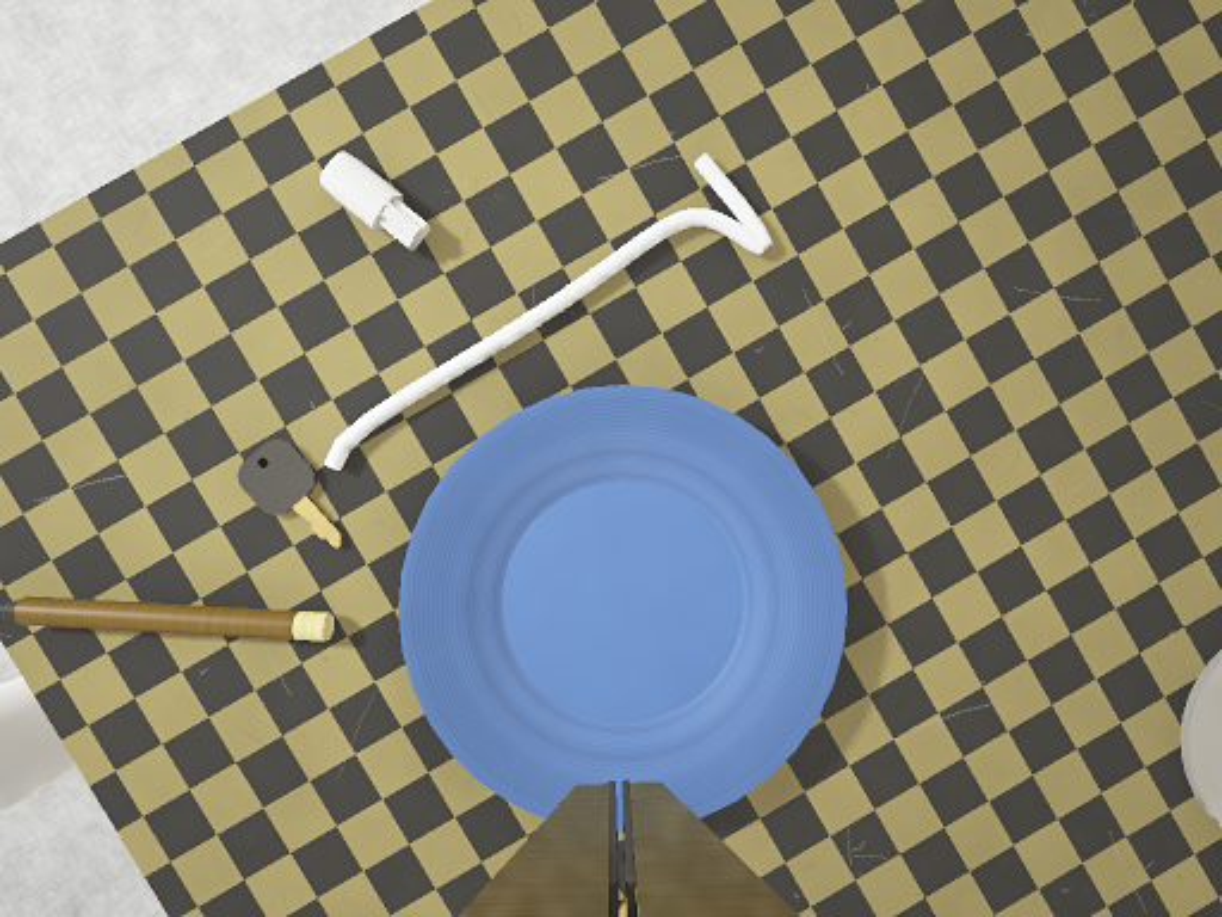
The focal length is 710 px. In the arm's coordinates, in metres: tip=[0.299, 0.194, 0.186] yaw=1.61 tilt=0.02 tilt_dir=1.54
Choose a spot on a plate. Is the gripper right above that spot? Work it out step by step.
Plate: pixel (621, 600)
Going straight down, the gripper lands at: (602, 588)
Offset right in the picture ≈ 0.007 m
Offset up in the picture ≈ -0.004 m
Picture right, in the arm's axes = (cos(yaw), sin(yaw)) = (cos(1.61), sin(1.61)) = (-0.039, 0.999)
Picture up, in the arm's axes = (-sin(yaw), cos(yaw)) = (-0.999, -0.039)
Move = offset right * picture right + offset up * picture up = 0.007 * (-0.039, 0.999) + (-0.004) * (-0.999, -0.039) = (0.004, 0.007) m
Target = tip + move = (0.299, 0.194) + (0.004, 0.007) = (0.303, 0.201) m
Distance to move = sqrt(0.004^2 + 0.007^2) = 0.008 m
Lined up (within 0.02 m)? 0.008 < 0.02, so yes
